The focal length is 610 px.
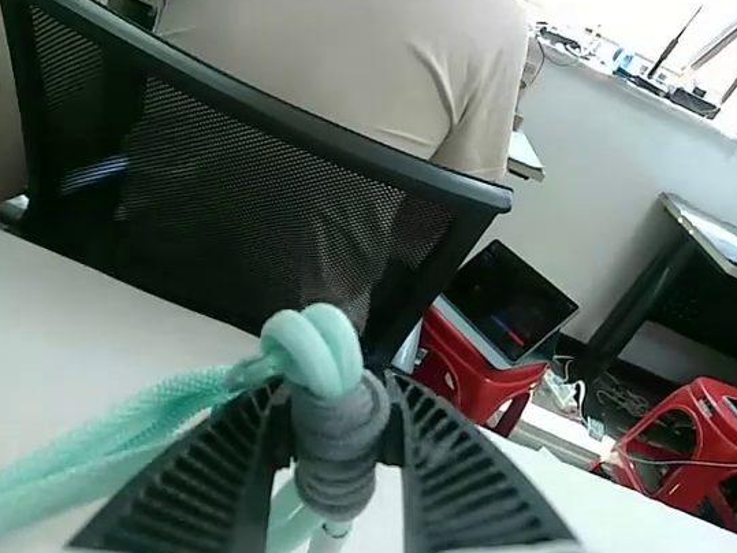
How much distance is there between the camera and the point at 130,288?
0.519 metres

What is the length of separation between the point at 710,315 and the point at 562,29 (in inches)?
46.65

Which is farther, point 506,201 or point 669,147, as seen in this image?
point 669,147

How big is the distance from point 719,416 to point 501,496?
6.699 ft

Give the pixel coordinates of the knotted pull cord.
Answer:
(328,412)

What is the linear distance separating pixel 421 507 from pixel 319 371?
0.115ft

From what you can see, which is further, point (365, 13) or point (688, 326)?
point (688, 326)

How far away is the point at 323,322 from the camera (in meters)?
0.125

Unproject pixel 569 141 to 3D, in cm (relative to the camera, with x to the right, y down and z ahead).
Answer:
(74.4, -49.8, 230.3)

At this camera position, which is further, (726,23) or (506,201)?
(726,23)

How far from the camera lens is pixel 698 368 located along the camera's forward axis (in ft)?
8.335

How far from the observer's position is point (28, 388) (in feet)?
1.290

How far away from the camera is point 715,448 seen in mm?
1772

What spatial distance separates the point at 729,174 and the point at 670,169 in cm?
21.7

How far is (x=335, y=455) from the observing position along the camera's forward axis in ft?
0.398

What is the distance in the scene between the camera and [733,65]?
7.245ft

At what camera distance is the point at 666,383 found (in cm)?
259.6

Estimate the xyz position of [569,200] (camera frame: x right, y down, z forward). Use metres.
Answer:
(0.775, -0.292, 2.391)
